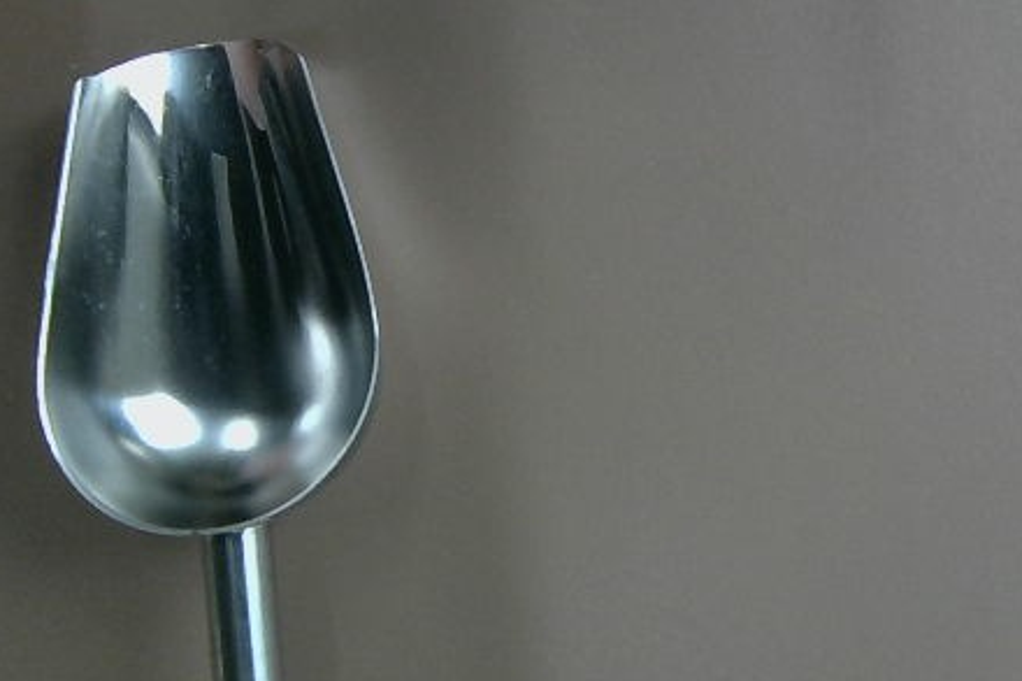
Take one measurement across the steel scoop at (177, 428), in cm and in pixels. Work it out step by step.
Actual size ≈ 8.7 cm
Edge pixels: (42, 428), (361, 428)
Size in pixels = 361 - 42 = 319 px
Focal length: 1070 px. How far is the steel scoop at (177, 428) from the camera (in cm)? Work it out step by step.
Distance from the camera = focal length · actual size / size in pixels = 1070 · 8.7 / 319 = 29.2 cm
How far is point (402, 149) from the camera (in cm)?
34.1
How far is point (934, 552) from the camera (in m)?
0.346
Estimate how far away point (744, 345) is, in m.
0.344
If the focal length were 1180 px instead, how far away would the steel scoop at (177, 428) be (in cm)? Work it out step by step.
Distance from the camera = focal length · actual size / size in pixels = 1180 · 8.7 / 319 = 32.2 cm
